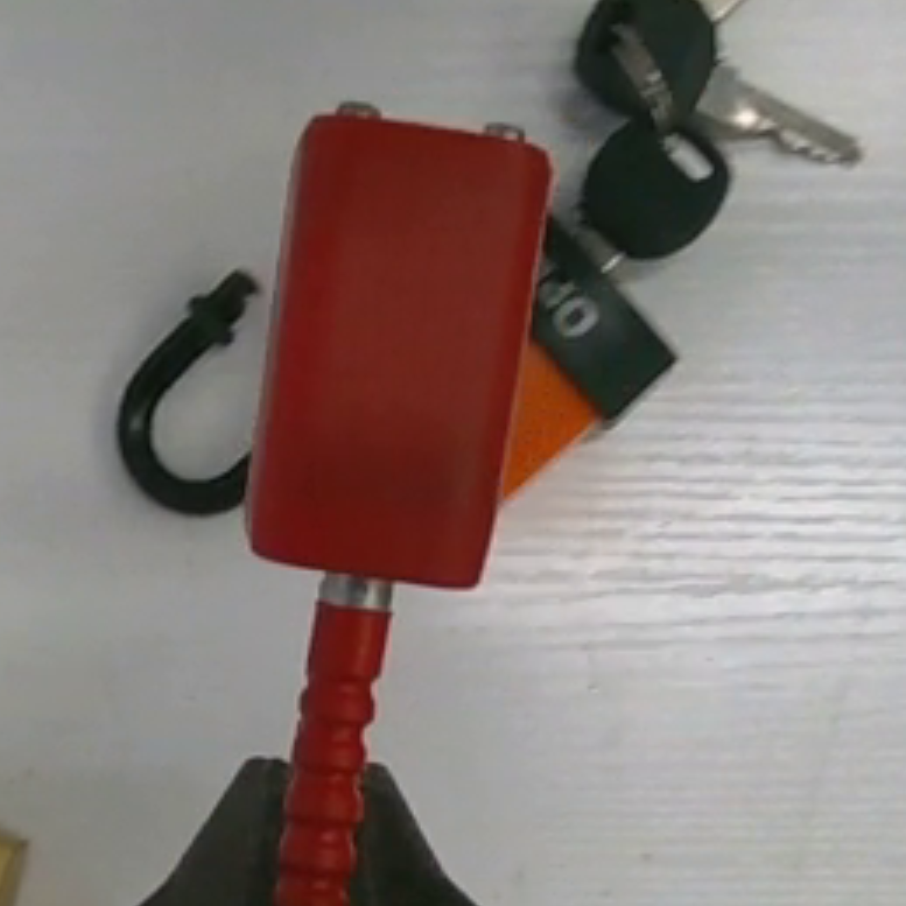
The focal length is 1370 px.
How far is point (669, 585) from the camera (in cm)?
24.1
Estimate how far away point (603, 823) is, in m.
0.241
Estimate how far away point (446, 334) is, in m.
0.091
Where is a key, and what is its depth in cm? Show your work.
Pixel: (659, 187)
Edge pixels: (605, 237), (704, 138)
Size in the image = sqrt((704 - 605)^2 + (237 - 138)^2) = 140 px
Real size ≈ 2.4 cm
Distance from the camera = focal length * real size / size in the image = 1370 * 2.4 / 140 = 23.5 cm
